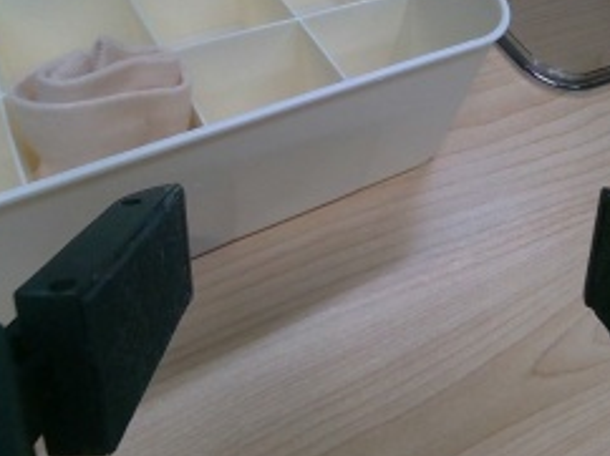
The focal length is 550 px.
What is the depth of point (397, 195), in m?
0.24
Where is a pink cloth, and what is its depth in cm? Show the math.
Position in the image: (102, 102)
Endpoints: (13, 127), (183, 71)
Apparent size = √((183 − 13)² + (127 − 71)²) = 179 px
Real size ≈ 5.6 cm
Distance = focal length × real size / apparent size = 550 × 5.6 / 179 = 17.2 cm
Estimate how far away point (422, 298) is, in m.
0.21
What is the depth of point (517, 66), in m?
0.30
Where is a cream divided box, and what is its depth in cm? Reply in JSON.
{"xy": [328, 21], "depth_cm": 23.5}
